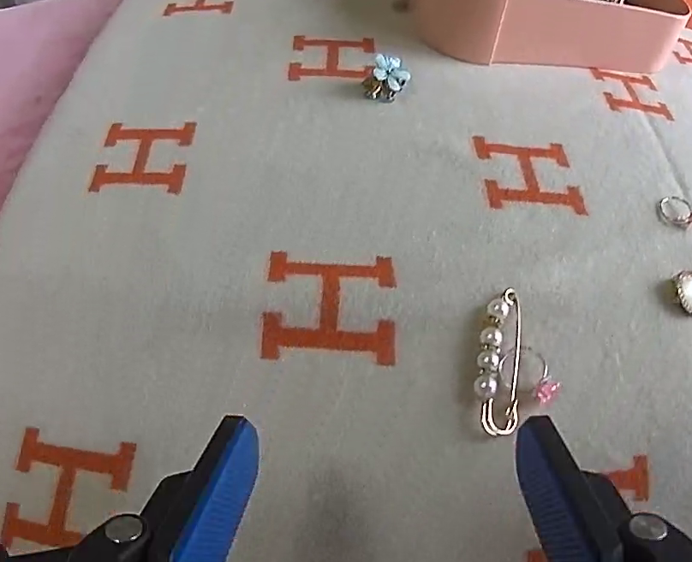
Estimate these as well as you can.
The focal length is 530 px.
[request] Where along the depth axis is point (274, 353), counting from the camera?
(a) 12.9 in
(b) 6.9 in
(c) 3.7 in
[reply] (b)
[request] How far is point (374, 470) to point (286, 161)?
(a) 3.4 in
(b) 5.2 in
(c) 8.2 in
[reply] (b)
[request] 4 in: is point (531, 383) farther than that from the camera?
(a) No
(b) Yes
[reply] (b)
[request] Compare the depth of point (286, 161) and point (152, 476). Which is farther?
(a) point (152, 476)
(b) point (286, 161)
[reply] (b)
[request] I need the depth offset of point (374, 470) relative to point (569, 487), please.
(a) 5.8 in
(b) 2.8 in
[reply] (b)
[request] Let me know the depth of point (343, 100).
(a) 9.6 in
(b) 14.4 in
[reply] (a)
